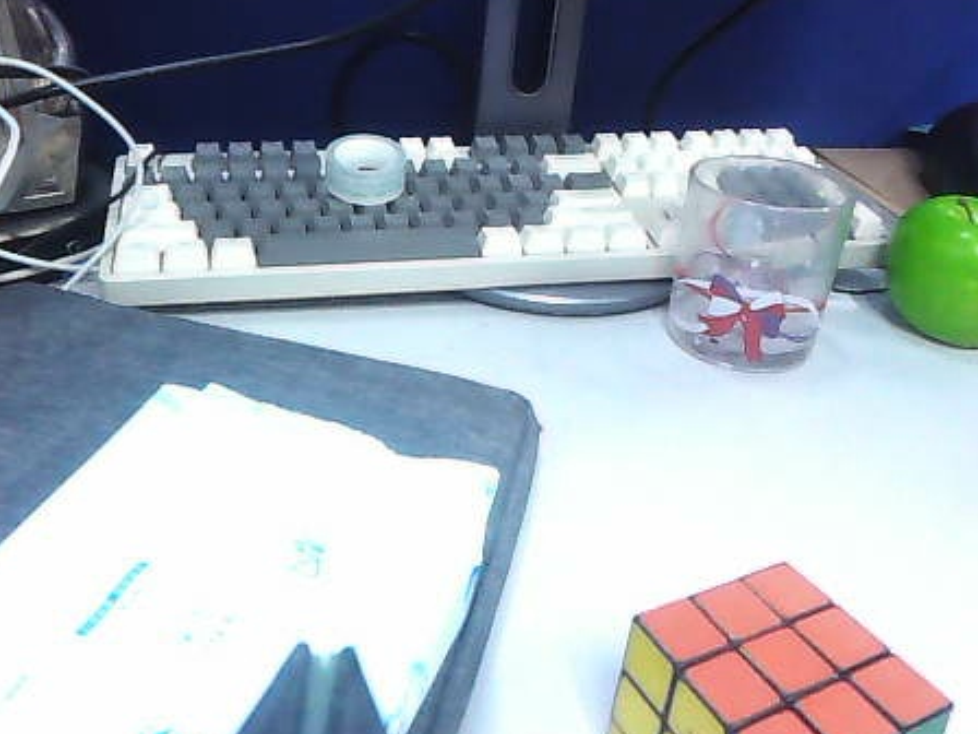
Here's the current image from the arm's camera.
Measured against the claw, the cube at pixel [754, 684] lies right.
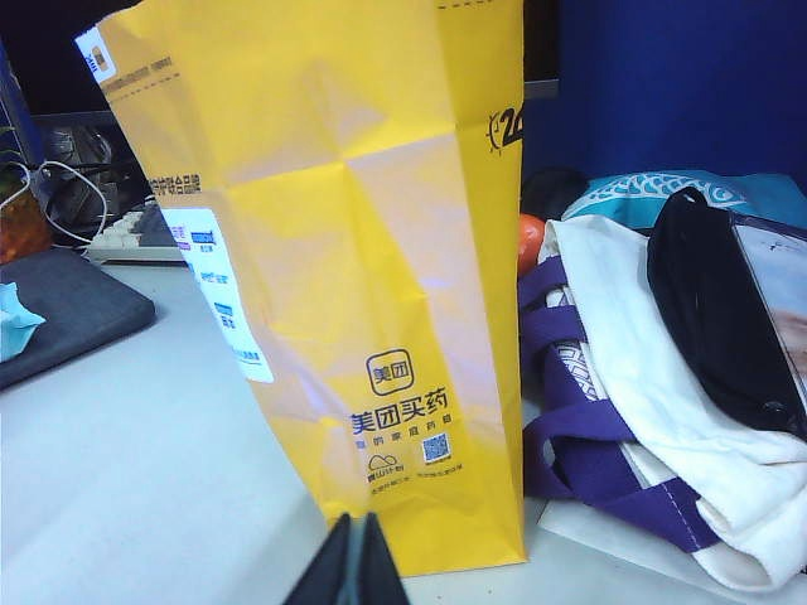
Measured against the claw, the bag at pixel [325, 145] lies left.
